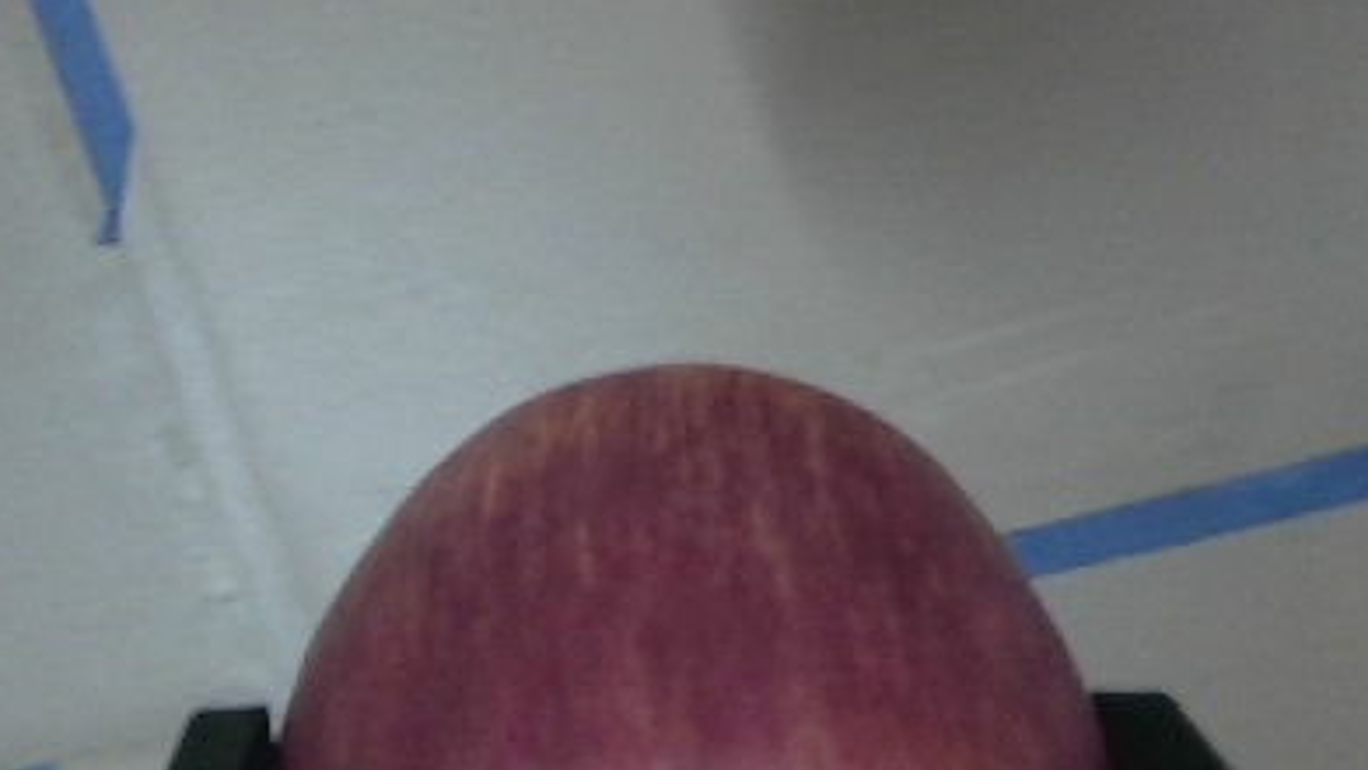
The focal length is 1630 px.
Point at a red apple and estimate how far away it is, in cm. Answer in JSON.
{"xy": [690, 715], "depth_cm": 12.6}
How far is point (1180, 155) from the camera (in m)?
0.261
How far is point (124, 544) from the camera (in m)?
0.301
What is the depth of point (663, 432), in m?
0.152
